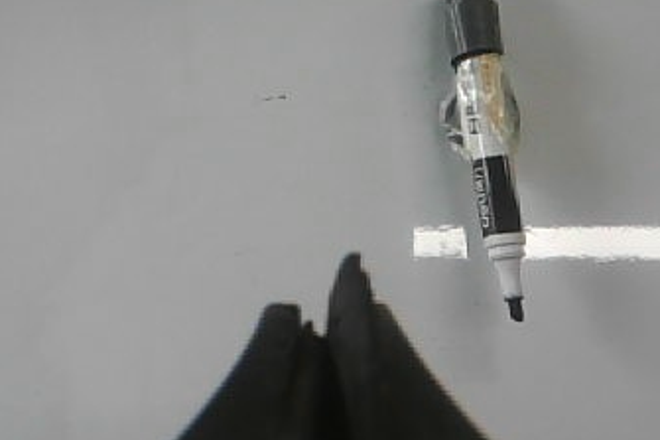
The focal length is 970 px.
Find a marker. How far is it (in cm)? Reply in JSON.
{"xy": [483, 97], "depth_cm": 35.1}
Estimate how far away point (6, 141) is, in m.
0.375
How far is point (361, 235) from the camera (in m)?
0.369
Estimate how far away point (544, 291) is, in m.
0.365
